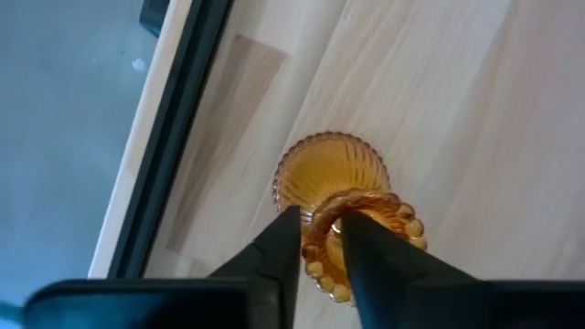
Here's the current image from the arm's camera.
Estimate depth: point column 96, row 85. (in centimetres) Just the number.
102.4
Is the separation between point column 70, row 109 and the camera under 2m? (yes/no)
yes
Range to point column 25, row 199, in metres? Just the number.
1.080
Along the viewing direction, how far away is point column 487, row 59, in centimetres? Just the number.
17.0
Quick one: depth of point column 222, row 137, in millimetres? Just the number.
219
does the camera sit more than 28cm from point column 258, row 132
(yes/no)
no
